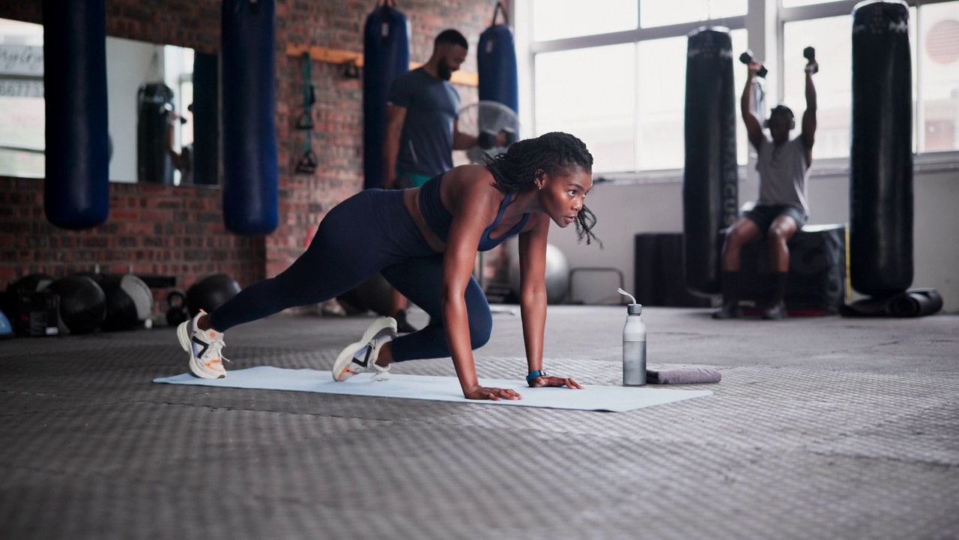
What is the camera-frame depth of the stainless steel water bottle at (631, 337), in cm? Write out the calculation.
Edge pixels: (631, 294), (636, 386)
True size across the line of sight ≈ 28.6 cm
Size in the image = √((636 − 631)² + (386 − 294)²) = 92 px
Focal length ≈ 980 px
Distance = focal length × true size / size in the image = 980 × 28.6 / 92 = 304.7 cm
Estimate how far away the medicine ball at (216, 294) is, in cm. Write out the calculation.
Edge pixels: (188, 311), (235, 280)
True size across the line of sight ≈ 36.3 cm
Size in the image = √((235 − 188)² + (311 − 280)²) = 56 px
Distance = focal length × true size / size in the image = 980 × 36.3 / 56 = 635.2 cm
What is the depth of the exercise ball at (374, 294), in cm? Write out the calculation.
Edge pixels: (366, 280), (390, 314)
True size across the line of sight ≈ 29.5 cm
Size in the image = √((390 − 366)² + (314 − 280)²) = 42 px
Distance = focal length × true size / size in the image = 980 × 29.5 / 42 = 688.3 cm
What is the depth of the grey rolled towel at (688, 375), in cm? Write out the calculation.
Edge pixels: (645, 377), (721, 374)
True size across the line of sight ≈ 24.0 cm
Size in the image = √((721 − 645)² + (377 − 374)²) = 76 px
Distance = focal length × true size / size in the image = 980 × 24.0 / 76 = 309.5 cm
